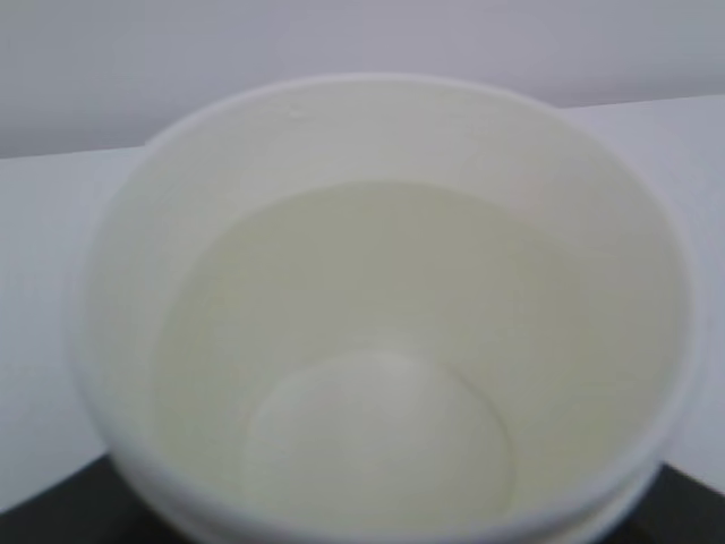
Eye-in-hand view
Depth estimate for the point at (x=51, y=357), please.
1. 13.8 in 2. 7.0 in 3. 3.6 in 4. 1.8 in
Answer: 2. 7.0 in
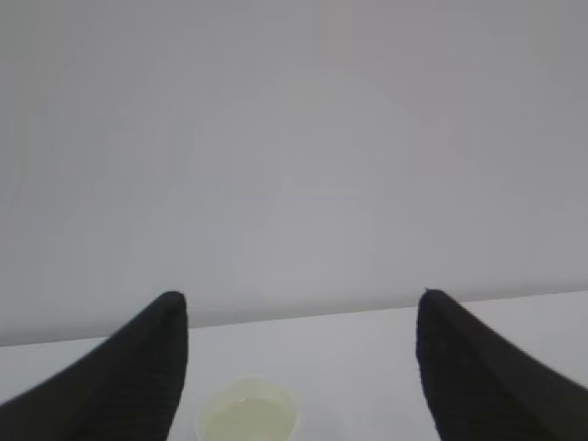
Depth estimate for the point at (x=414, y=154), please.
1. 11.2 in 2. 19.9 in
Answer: 2. 19.9 in
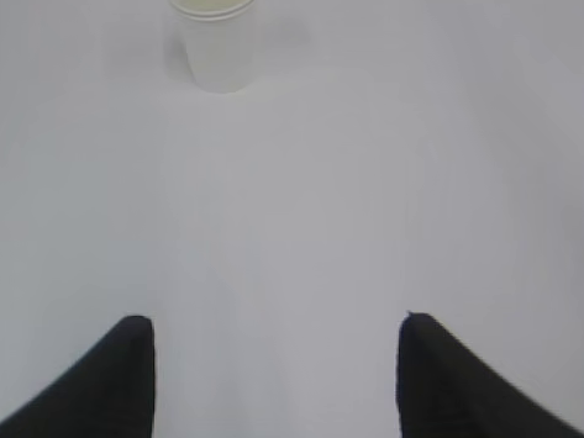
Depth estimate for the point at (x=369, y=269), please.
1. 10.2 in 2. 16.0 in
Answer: 2. 16.0 in
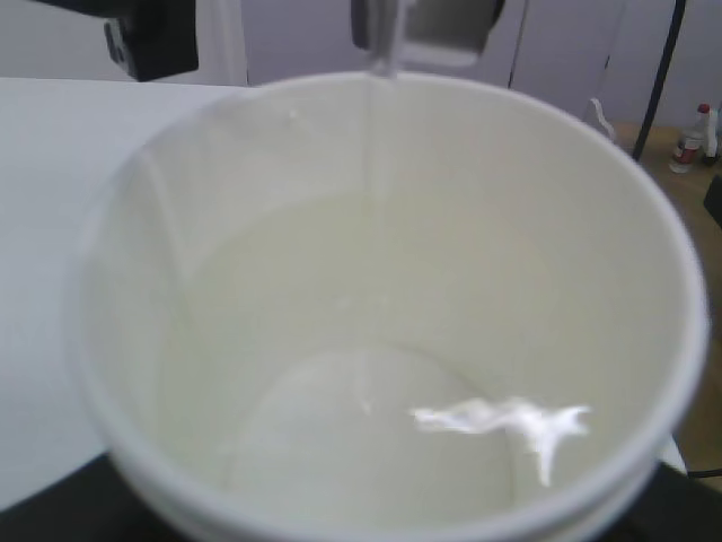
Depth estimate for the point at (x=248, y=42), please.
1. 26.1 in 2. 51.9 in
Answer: 2. 51.9 in
